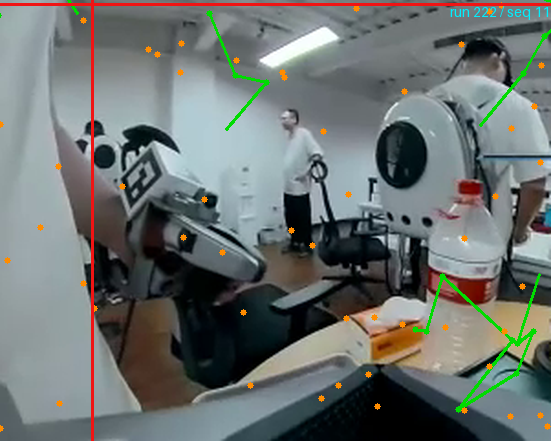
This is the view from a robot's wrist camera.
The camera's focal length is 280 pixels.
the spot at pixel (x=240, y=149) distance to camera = 386 centimeters
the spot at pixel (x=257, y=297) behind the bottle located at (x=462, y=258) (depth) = 105 centimeters
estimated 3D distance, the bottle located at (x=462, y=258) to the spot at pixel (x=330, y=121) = 438 centimeters
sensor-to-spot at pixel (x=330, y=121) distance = 428 centimeters
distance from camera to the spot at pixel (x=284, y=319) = 110 centimeters
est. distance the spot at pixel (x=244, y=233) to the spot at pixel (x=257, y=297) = 274 centimeters
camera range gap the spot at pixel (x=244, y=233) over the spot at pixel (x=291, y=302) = 315 centimeters
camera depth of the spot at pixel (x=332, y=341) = 54 centimeters
